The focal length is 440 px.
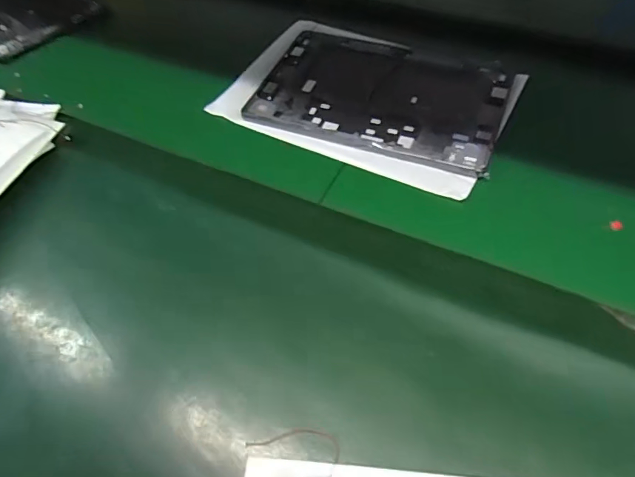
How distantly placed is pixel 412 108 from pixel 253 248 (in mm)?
232

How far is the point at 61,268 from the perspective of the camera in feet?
1.237

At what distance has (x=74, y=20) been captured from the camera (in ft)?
2.023

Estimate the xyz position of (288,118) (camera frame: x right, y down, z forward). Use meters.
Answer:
(-0.030, -0.125, 0.464)

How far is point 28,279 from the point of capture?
37.2 centimetres

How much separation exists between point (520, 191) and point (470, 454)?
22.7 cm

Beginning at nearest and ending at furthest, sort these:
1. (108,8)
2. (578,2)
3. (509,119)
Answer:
(509,119) → (108,8) → (578,2)

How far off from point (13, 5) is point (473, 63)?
65.7cm

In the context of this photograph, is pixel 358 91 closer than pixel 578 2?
Yes

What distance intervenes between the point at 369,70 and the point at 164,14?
0.329 m

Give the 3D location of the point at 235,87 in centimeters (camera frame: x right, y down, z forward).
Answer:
(-9.4, -17.0, 50.1)

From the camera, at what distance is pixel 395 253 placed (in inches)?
13.75

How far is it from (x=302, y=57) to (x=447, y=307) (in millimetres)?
354

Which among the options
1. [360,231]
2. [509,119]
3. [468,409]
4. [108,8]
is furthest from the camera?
[108,8]

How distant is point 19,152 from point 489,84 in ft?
1.548

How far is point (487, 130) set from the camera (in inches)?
17.13

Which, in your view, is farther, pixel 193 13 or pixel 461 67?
pixel 193 13

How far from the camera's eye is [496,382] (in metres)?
0.289

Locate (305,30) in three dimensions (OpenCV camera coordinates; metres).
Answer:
(-0.015, -0.257, 0.553)

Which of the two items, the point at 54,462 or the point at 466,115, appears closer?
the point at 54,462

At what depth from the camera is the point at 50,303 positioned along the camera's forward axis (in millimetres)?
358

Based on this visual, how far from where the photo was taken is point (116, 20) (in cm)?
61.9

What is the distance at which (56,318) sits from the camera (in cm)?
34.7
